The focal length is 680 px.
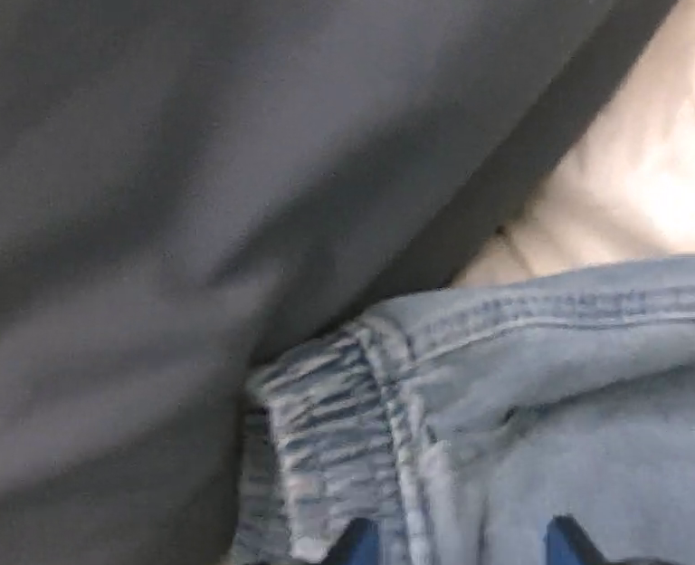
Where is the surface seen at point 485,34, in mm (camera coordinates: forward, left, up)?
(181, -37, 72)

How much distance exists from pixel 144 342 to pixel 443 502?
0.319ft

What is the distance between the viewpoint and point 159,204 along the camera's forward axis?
6.51 inches

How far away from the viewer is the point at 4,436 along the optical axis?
160 mm

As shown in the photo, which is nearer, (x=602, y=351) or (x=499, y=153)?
(x=602, y=351)

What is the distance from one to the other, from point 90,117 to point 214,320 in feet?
0.219

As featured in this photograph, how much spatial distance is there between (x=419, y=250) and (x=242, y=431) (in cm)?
7.9

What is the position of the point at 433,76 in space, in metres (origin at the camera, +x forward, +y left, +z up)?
(0.179, -0.022, 0.057)

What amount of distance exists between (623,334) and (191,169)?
0.121 m

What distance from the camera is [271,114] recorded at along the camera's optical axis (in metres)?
0.168

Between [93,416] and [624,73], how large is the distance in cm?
20.1

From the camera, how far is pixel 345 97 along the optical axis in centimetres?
17.2

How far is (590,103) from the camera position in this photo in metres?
0.209

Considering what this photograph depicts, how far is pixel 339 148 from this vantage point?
0.582ft

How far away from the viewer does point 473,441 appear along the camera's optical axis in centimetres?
19.3

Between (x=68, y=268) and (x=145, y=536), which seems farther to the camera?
(x=145, y=536)

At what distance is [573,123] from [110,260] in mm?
149

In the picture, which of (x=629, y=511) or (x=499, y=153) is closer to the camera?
(x=629, y=511)

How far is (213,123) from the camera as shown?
0.163 meters

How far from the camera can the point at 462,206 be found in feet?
0.683

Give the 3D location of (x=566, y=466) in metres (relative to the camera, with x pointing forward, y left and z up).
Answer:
(0.183, -0.063, -0.054)
